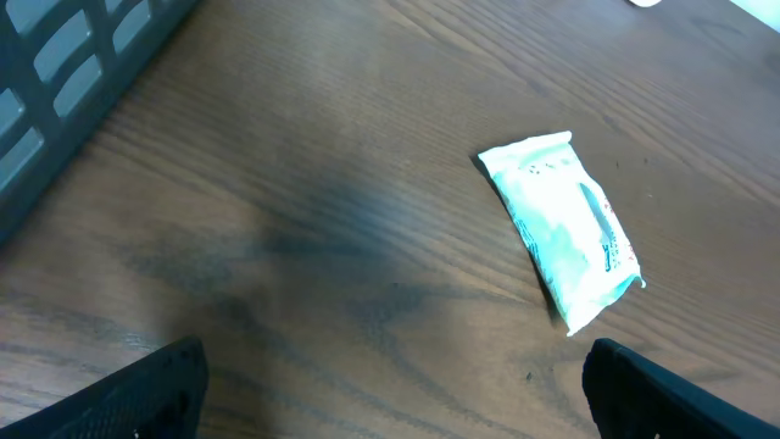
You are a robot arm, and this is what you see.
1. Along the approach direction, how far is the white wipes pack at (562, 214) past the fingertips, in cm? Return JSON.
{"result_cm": 15.1}
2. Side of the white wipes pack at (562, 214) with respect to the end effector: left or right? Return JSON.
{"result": "right"}
